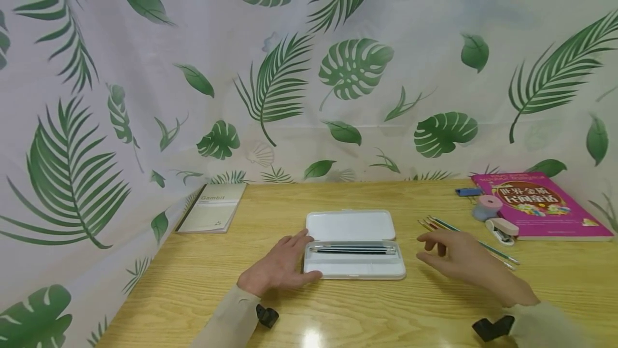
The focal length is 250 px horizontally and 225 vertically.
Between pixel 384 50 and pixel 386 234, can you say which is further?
pixel 386 234

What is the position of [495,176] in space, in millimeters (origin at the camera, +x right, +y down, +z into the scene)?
(524, 9, 672)

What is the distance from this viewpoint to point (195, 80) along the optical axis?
522 mm

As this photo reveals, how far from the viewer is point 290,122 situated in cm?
62.1

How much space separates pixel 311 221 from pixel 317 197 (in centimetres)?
12.5

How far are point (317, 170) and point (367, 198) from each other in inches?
6.51

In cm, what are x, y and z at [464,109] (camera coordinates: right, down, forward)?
(36.9, -15.8, 56.2)

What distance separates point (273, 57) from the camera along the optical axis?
0.513 m

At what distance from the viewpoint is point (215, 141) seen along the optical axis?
69.3cm

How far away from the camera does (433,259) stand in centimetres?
44.1

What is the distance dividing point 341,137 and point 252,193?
0.328 metres

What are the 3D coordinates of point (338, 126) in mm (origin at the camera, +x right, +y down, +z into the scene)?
(91, -127, 608)

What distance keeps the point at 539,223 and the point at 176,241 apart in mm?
852

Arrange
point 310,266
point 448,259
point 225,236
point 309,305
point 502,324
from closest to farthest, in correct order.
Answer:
point 502,324 → point 448,259 → point 309,305 → point 310,266 → point 225,236

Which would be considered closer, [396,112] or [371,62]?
[371,62]

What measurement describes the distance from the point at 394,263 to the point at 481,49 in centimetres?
48.4

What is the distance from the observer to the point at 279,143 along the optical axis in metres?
0.669

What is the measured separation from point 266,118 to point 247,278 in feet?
1.293

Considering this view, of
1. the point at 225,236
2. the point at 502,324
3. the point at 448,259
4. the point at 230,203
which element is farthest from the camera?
the point at 230,203

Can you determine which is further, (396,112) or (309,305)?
(396,112)

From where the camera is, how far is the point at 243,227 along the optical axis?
2.129ft

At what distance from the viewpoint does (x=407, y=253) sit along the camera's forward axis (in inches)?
20.53

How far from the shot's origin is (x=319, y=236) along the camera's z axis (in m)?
0.572
